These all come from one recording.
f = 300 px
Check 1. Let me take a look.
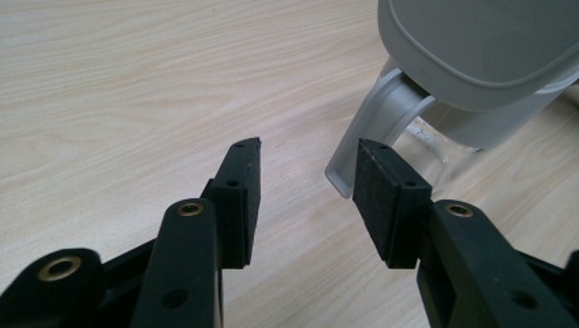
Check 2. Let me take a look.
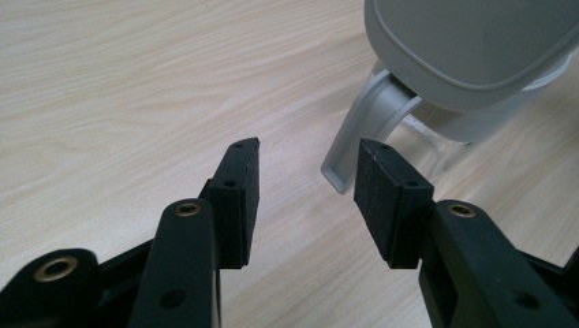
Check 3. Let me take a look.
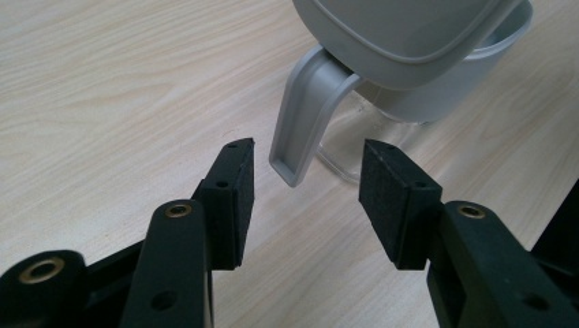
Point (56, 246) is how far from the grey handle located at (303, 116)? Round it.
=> 14 cm
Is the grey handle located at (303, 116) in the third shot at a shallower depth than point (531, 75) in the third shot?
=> Yes
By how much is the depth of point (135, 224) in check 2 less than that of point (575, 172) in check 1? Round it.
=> 8 cm
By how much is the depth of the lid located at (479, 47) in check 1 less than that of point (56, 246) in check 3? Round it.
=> 5 cm
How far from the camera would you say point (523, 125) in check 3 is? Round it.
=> 24 cm
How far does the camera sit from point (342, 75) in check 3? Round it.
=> 11 cm
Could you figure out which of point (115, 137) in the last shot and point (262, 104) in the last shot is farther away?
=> Point (262, 104) in the last shot
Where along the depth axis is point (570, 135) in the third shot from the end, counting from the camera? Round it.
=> 28 cm
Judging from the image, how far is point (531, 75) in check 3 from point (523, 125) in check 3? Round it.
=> 7 cm
